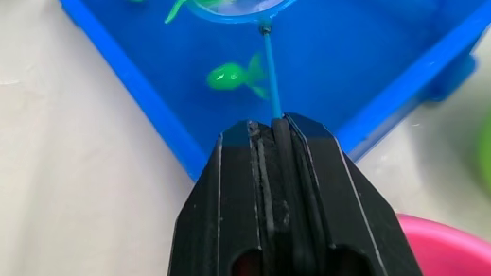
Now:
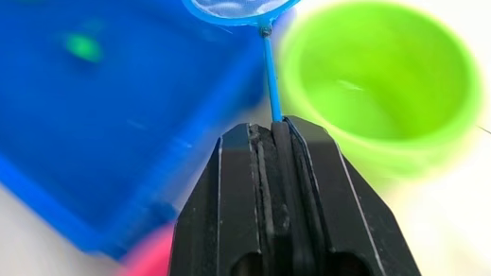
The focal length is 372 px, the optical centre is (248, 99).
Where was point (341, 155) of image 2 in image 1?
on the gripper
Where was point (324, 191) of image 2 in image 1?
on the gripper
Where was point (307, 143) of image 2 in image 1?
on the gripper
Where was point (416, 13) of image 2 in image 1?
out of view
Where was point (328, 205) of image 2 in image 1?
on the gripper
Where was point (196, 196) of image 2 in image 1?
on the gripper
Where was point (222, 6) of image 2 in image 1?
moved
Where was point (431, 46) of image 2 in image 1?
out of view
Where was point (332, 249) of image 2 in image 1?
on the gripper
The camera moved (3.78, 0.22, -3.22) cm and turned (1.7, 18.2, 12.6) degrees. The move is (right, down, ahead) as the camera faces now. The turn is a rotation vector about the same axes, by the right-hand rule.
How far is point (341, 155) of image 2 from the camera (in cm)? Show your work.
In image 1: it moves with the camera, so can't triangulate
Estimated depth ≈ 7.0 cm
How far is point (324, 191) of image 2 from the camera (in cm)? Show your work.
In image 1: it moves with the camera, so can't triangulate
Estimated depth ≈ 6.2 cm
